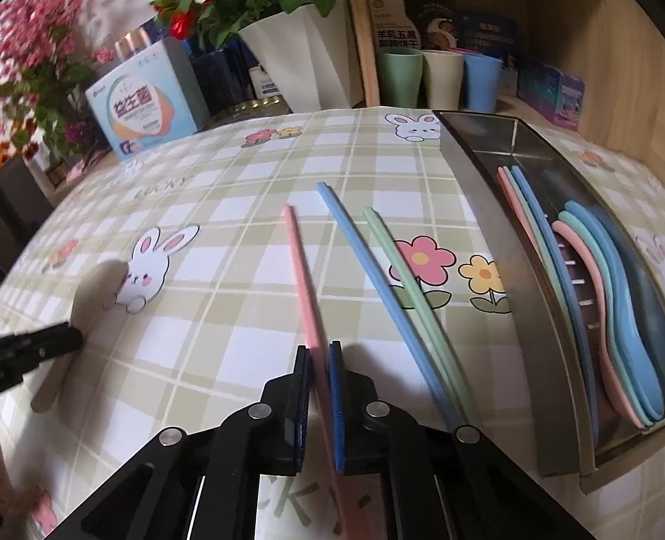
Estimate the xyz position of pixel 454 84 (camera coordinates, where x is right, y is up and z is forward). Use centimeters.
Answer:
(19.4, 29.5, 35.2)

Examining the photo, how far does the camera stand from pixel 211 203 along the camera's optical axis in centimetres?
23.9

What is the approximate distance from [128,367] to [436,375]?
0.17 metres

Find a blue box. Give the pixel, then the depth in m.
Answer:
(147, 110), 0.453 m

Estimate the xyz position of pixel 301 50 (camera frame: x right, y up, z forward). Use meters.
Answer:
(-0.037, 0.304, 0.309)

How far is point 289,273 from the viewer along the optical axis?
0.548 feet

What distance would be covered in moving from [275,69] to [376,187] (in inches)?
11.67

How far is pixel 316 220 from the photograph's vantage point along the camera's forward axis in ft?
0.65

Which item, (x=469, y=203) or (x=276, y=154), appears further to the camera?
(x=276, y=154)

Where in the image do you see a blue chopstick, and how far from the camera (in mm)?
(379, 280), 152 mm

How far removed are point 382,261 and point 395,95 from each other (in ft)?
1.09

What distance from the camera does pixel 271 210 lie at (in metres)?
0.21

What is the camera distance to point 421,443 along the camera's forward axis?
60 mm

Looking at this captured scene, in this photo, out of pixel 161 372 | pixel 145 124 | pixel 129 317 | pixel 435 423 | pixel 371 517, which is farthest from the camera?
pixel 145 124

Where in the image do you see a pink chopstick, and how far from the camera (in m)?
(305, 277), 0.163 m

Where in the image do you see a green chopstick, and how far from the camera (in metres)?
[411,282], 0.147 metres

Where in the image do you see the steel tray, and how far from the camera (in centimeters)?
[485, 212], 15.2 centimeters

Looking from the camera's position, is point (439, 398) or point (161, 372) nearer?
point (439, 398)

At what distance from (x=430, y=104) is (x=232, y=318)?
1.446 feet

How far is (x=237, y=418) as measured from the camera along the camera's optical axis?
0.224 ft

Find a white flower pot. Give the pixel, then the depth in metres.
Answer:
(305, 50), 0.309 metres

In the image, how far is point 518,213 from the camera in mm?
172

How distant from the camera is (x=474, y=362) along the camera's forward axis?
0.12 m
